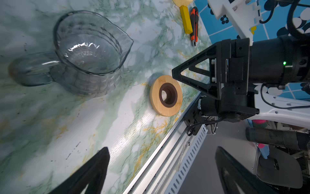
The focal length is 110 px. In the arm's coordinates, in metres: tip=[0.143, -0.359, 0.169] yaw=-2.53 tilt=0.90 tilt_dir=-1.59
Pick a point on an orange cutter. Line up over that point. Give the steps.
Orange cutter: pixel (194, 25)
Going straight down, the gripper lands at: (114, 132)
Error right in the image ~ 0.250 m
Error up in the image ~ 0.340 m
Image right, in the arm's axes = (cos(yaw), sin(yaw)) = (cos(-2.53), sin(-2.53)) = (-0.819, -0.574)
Image up, in the arm's axes = (-sin(yaw), cos(yaw)) = (0.574, -0.819)
Move = error right * image right + error up * image up = 0.250 * (-0.819, -0.574) + 0.340 * (0.574, -0.819) = (-0.010, -0.422) m
Target = tip + move = (0.143, -0.359) + (-0.010, -0.422) = (0.133, -0.781) m
Distance to move = sqrt((-0.010)**2 + (-0.422)**2) = 0.422 m
Lined up to begin with (within 0.02 m)? 0.422 >= 0.02, so no
